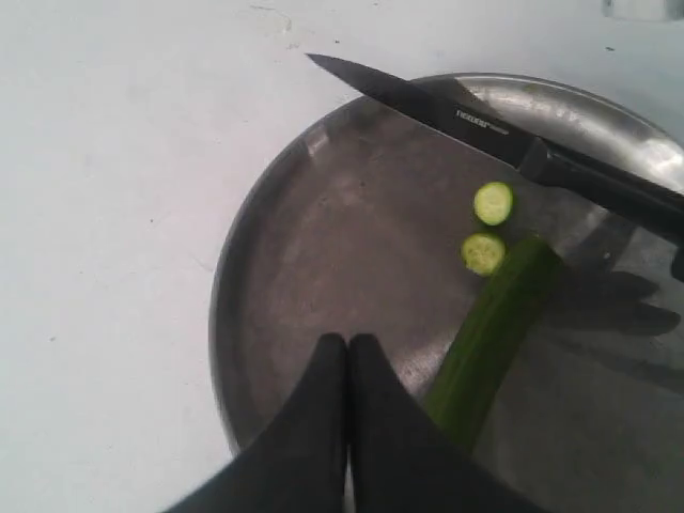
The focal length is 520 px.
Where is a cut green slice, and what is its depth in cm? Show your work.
Pixel: (493, 203)
Edge pixels: (493, 182), (493, 224)
Span in pixels = 224 − 182 = 42 px
Physical span ≈ 2.2 cm
Distance = focal length × physical span ÷ span in pixels = 520 × 2.2 ÷ 42 = 27.2 cm
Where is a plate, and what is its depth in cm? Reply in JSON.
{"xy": [350, 229], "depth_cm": 27.2}
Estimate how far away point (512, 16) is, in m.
0.336
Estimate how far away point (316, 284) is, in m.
0.258
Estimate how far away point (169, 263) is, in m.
0.269
